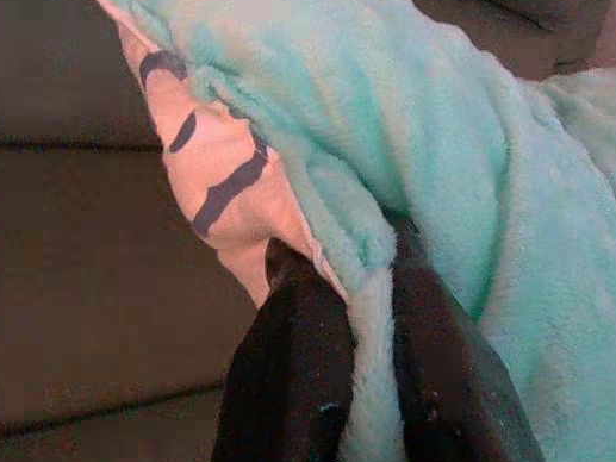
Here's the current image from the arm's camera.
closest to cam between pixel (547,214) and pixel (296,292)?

Pixel (296,292), I think.

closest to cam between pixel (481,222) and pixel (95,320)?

Pixel (481,222), I think.

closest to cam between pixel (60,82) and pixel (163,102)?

Pixel (163,102), I think.

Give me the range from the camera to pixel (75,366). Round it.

Looks like 18 inches.

